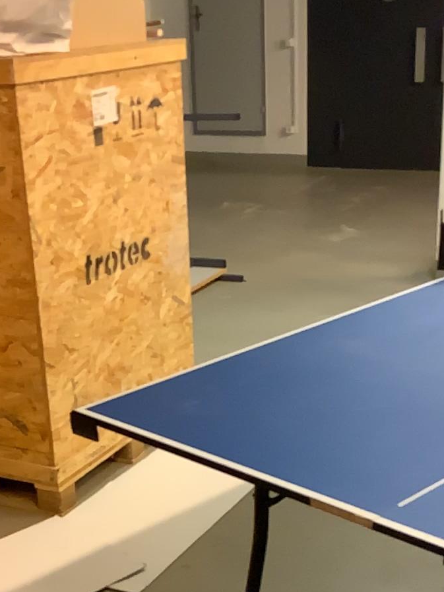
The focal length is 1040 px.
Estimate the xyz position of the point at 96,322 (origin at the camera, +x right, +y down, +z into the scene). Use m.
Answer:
(-0.41, 0.09, 3.42)

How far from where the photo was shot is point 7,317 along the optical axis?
317cm

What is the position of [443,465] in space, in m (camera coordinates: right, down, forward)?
(0.37, 0.28, 1.74)

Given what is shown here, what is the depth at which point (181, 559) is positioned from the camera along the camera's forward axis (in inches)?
117

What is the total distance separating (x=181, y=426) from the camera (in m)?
1.99

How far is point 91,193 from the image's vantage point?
3.33 meters

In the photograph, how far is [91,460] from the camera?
346cm

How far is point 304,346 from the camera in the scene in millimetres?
2385

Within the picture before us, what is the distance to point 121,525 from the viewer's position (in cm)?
314

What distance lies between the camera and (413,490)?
1657 mm

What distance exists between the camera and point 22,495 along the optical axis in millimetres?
3400
